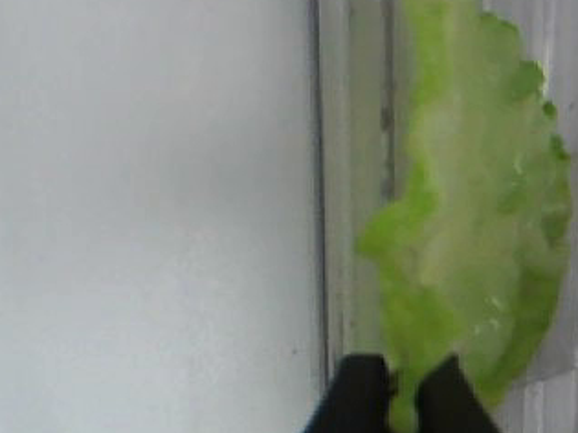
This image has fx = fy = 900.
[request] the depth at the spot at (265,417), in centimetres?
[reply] 20.5cm
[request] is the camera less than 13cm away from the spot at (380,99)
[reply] no
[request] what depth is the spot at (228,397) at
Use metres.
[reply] 0.204m
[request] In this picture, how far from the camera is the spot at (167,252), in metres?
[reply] 0.195m
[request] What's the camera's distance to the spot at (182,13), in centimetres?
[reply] 18.2cm
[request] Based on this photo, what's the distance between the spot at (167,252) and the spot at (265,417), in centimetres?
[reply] 4.3cm
